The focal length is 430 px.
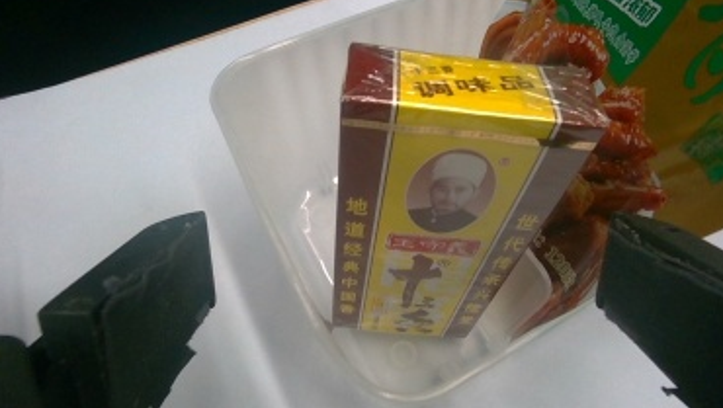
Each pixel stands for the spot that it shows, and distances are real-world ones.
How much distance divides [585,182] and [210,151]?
0.223 meters

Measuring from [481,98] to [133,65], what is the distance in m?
0.336

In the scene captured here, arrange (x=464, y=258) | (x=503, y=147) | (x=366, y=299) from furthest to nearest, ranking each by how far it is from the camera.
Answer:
(x=366, y=299)
(x=464, y=258)
(x=503, y=147)

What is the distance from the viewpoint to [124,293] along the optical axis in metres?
0.062

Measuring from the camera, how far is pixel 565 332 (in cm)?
19.1

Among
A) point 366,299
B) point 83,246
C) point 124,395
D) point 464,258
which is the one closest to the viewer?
point 124,395

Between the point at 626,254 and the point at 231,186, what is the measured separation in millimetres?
221

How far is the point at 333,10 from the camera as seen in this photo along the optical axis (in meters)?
0.371

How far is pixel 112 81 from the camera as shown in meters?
0.331

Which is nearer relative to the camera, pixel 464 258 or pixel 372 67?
pixel 372 67

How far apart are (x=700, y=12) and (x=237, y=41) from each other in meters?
0.320

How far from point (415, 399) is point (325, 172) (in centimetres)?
12.7

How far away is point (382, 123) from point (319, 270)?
0.452 feet

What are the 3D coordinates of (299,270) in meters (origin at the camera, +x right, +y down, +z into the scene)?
(-0.031, 0.034, 0.220)

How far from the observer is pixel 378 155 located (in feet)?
0.331

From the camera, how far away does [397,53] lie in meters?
0.101

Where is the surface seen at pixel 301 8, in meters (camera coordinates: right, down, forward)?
(-0.053, -0.173, 0.377)

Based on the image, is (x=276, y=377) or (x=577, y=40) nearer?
(x=577, y=40)

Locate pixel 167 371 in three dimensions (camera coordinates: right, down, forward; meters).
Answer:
(-0.033, 0.029, 0.073)

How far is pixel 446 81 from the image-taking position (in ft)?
0.316

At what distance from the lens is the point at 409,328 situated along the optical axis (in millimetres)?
176

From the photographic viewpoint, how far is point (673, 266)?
2.77 inches

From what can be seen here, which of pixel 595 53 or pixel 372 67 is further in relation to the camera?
pixel 595 53
